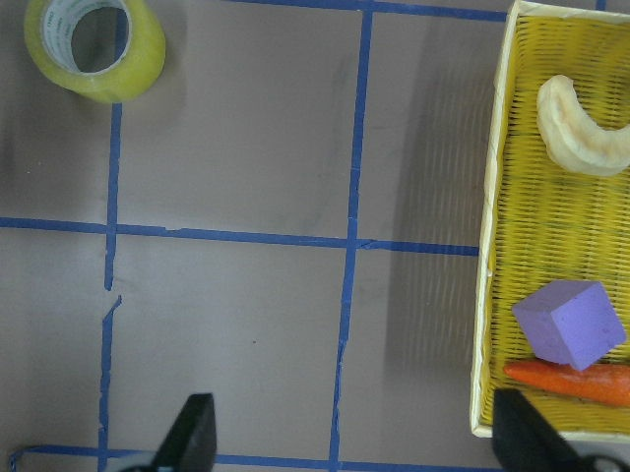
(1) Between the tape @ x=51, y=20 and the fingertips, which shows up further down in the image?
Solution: the fingertips
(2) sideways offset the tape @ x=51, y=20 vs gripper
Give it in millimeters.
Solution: left 255 mm
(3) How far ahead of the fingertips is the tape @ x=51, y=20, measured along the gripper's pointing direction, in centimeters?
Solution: 27.3 cm
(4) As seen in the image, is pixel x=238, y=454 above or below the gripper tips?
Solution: below
